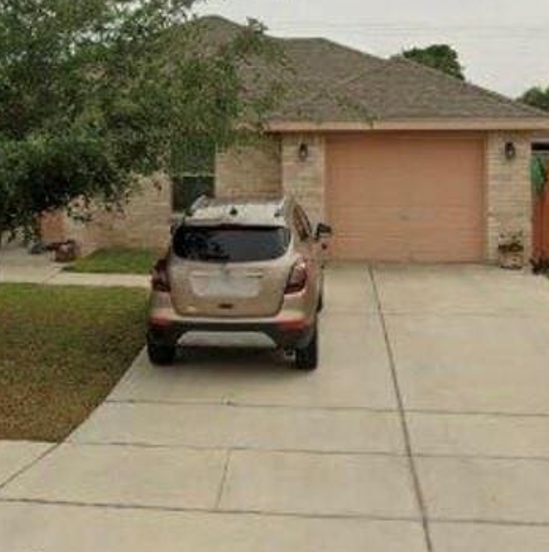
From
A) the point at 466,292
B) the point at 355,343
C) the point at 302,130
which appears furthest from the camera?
the point at 302,130

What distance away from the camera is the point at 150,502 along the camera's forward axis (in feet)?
18.8

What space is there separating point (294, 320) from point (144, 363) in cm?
170

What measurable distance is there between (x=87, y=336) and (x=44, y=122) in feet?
9.44

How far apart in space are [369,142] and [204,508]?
12.4m

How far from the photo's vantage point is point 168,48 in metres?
9.04

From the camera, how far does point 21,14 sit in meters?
8.38

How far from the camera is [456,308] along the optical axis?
41.6 feet

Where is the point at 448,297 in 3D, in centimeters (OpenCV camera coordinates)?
(240, 29, 1349)

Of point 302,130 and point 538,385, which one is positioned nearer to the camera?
point 538,385

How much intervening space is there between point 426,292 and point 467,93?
17.5 ft

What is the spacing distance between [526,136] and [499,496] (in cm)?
1191

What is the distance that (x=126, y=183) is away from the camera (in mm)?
9132

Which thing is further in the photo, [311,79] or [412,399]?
[311,79]

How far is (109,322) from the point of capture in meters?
11.3

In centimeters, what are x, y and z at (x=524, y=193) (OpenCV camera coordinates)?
(430, -143, 1679)

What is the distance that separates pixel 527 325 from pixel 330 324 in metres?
2.31

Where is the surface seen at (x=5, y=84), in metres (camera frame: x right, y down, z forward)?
(-2.30, -1.64, 8.25)

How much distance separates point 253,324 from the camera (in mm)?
8735

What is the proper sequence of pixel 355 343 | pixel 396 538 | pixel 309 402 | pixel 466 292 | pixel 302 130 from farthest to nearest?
pixel 302 130 > pixel 466 292 > pixel 355 343 > pixel 309 402 > pixel 396 538

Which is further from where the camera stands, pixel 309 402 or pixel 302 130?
pixel 302 130

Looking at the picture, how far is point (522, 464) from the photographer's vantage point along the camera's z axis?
21.8 feet

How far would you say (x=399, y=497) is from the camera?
5958mm
